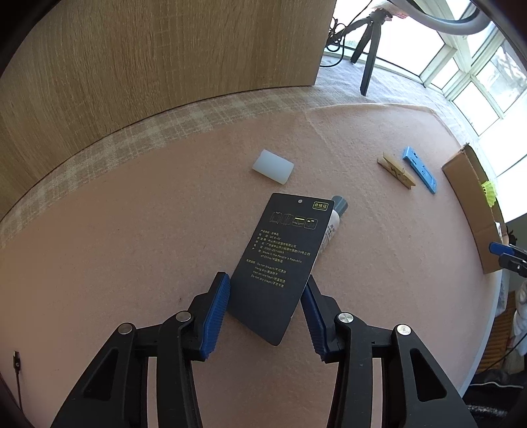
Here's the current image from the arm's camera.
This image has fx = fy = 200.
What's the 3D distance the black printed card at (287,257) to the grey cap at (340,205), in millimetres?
~66 mm
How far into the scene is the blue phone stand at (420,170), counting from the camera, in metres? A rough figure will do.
~0.22 m
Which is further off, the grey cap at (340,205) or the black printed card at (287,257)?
the grey cap
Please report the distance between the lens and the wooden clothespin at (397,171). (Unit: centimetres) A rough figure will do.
~20 cm
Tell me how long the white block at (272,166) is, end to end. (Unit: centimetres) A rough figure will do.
~3 cm
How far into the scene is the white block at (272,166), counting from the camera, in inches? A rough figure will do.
~6 in
